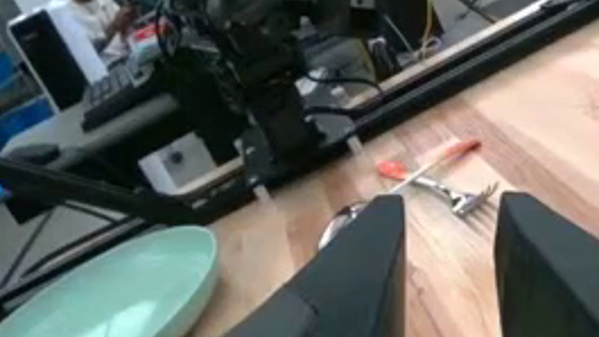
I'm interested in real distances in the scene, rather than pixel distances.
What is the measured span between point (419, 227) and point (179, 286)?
0.707ft

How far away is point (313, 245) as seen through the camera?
0.618 m

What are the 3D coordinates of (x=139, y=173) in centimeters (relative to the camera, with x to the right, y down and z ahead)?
(-26.6, 0.5, 127.8)

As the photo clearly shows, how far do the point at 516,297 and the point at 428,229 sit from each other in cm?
45.4

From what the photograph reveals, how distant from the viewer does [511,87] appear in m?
0.724

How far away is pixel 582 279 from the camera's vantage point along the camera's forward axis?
0.076 meters

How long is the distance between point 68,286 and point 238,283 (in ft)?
0.630

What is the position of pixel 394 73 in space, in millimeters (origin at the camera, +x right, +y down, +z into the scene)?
(114, -113, 854)

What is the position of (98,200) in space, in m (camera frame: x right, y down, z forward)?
(-0.197, 0.029, 0.757)

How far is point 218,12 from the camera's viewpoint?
58.7 cm

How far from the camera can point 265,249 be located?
654 mm

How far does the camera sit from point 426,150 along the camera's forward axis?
68.5 centimetres

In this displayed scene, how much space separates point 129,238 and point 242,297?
0.802 ft

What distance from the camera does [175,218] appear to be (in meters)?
0.782

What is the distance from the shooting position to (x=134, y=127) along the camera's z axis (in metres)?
1.256

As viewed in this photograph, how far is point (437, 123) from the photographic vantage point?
2.404 feet
